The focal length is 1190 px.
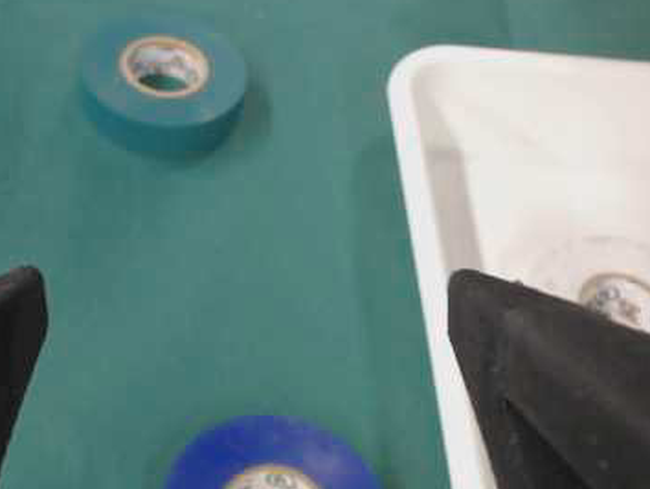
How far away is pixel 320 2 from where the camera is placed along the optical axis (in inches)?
21.96

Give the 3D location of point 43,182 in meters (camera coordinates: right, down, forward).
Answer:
(-0.108, -0.024, 0.454)

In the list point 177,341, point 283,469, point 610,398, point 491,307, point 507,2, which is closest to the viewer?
point 610,398

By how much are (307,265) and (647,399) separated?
35.2 cm

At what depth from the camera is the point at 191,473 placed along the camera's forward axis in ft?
1.202

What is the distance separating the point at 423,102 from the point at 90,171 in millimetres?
137

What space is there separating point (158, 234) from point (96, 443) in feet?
0.307

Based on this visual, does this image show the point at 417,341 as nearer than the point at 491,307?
No

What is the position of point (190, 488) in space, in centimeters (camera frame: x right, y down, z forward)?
(-4.1, 7.4, 36.3)

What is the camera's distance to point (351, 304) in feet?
1.457

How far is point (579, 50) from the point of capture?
570 mm

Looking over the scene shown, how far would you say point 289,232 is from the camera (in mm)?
461

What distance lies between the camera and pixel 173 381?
16.02 inches

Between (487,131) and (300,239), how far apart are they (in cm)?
10.5

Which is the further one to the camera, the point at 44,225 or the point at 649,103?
the point at 649,103

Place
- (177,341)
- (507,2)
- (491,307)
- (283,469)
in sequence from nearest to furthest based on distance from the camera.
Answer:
(491,307) → (283,469) → (177,341) → (507,2)

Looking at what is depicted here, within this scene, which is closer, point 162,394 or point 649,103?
point 162,394

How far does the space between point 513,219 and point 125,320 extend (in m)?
0.170

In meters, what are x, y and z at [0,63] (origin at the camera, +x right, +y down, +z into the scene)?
(-0.135, -0.075, 0.491)

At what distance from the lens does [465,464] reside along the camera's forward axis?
0.365 meters

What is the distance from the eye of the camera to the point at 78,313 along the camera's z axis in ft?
1.371

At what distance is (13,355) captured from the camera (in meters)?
0.140

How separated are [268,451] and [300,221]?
0.116 metres
